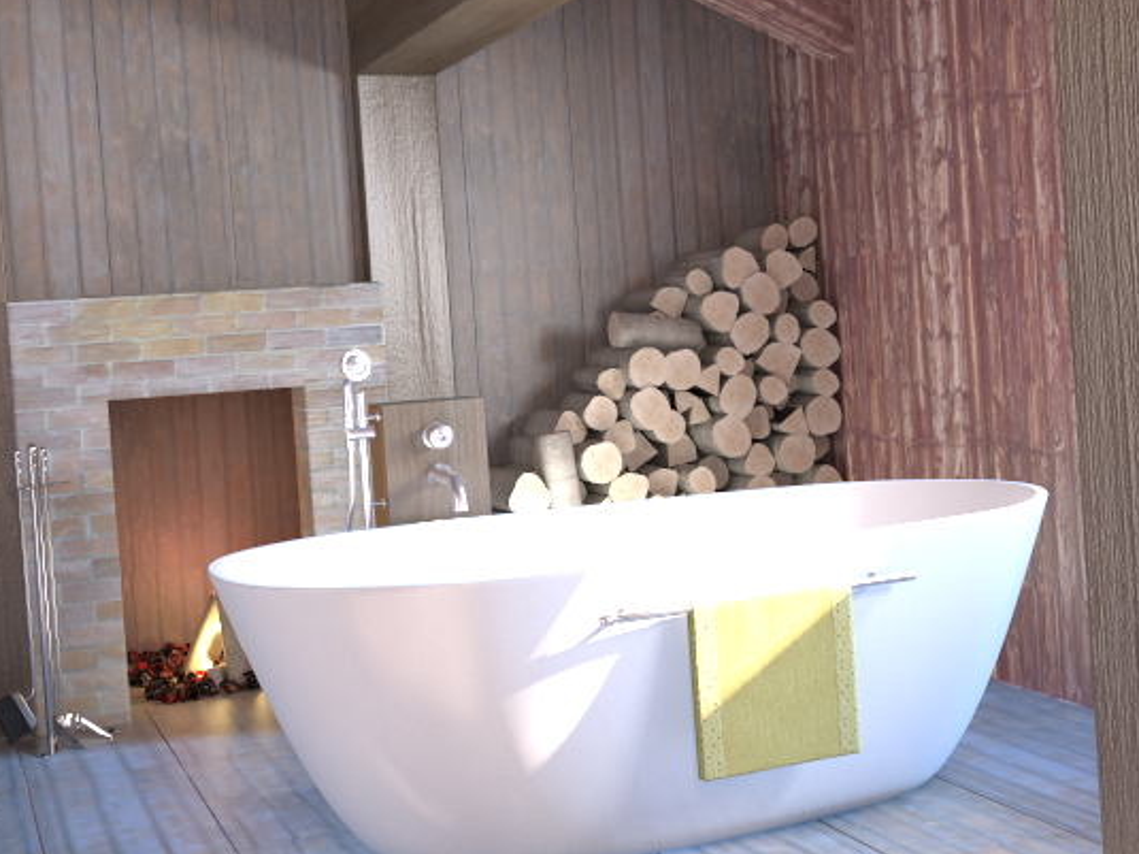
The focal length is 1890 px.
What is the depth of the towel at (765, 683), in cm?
386.0
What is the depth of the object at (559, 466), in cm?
606.7
